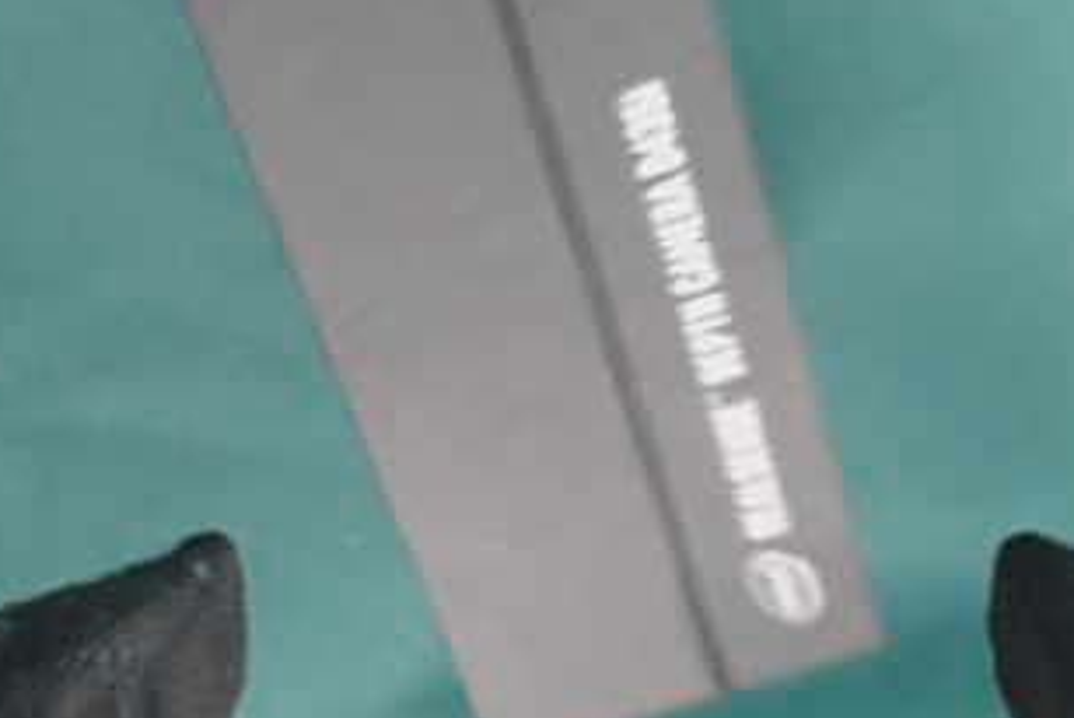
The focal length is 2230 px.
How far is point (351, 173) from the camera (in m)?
0.228
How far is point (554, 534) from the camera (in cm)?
25.6
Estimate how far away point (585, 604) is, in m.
0.261
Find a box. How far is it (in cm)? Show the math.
Location: (481, 169)
Endpoints: (279, 222), (732, 89)
Span in pixels = √((732 − 279)² + (222 − 89)²) = 472 px
Physical span ≈ 4.9 cm
Distance from the camera = focal length × physical span ÷ span in pixels = 2230 × 4.9 ÷ 472 = 23.2 cm
